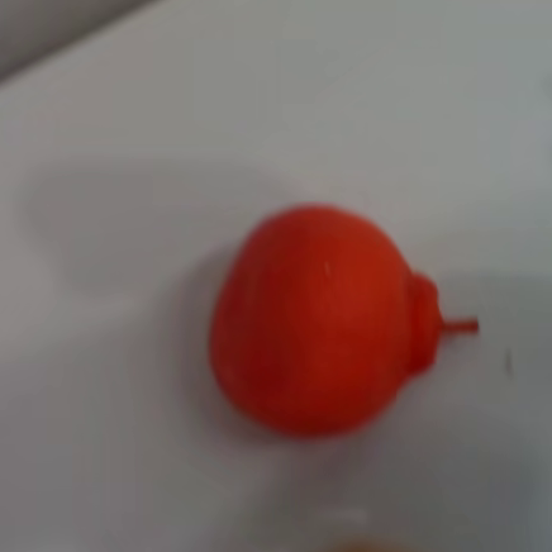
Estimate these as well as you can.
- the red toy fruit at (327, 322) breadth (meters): 0.08
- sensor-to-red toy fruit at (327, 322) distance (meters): 0.24
